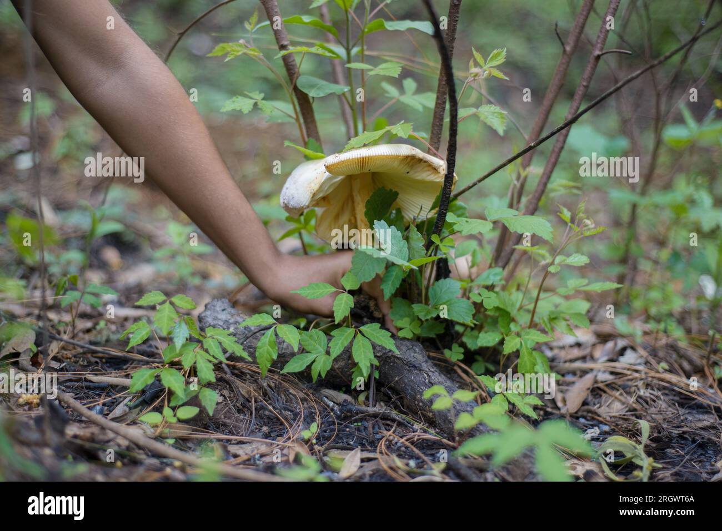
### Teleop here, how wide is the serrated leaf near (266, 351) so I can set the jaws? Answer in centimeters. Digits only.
2.1

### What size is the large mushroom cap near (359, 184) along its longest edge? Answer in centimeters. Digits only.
18.1

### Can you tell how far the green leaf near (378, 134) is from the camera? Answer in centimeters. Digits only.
55.0

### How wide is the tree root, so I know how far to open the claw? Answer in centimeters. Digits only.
6.9

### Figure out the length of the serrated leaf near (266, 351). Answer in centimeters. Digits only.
4.7

